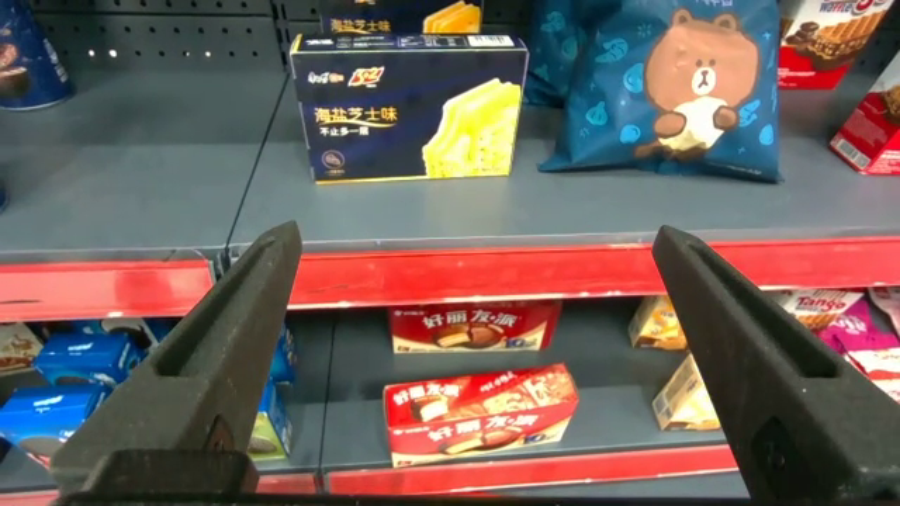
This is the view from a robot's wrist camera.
Distance of the navy cracker box @ 411,97 relative to the blue bag @ 672,96?
The direct distance between the blue bag @ 672,96 and the navy cracker box @ 411,97 works out to 19.5 cm.
Set the gripper width for the navy cracker box @ 411,97: how wide is it?
Edge to edge, the navy cracker box @ 411,97 spans 10.8 cm.
Determine the length of the navy cracker box @ 411,97.
The estimate for the length of the navy cracker box @ 411,97 is 16.4 cm.
How far off is the blue bag @ 672,96 from whoever took this picture?
From where the picture was taken, the blue bag @ 672,96 is about 34.0 cm away.
